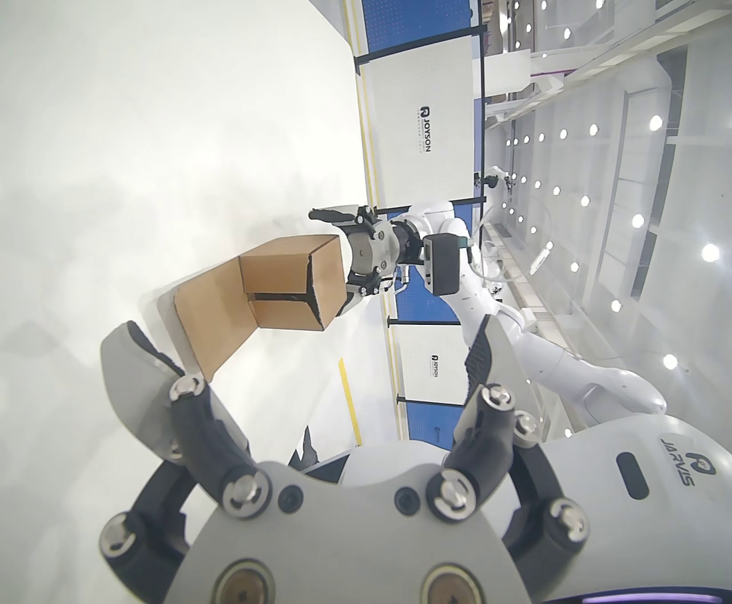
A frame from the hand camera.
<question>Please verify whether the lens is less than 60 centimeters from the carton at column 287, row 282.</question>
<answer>yes</answer>
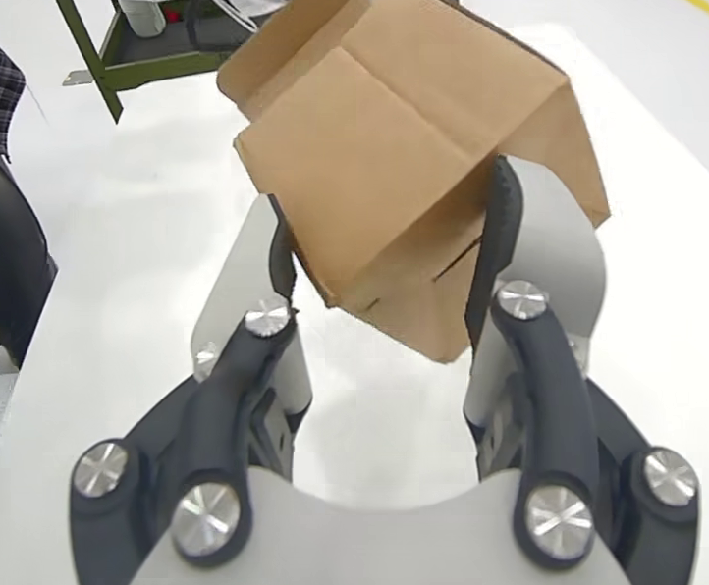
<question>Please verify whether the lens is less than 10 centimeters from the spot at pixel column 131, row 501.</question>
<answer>yes</answer>
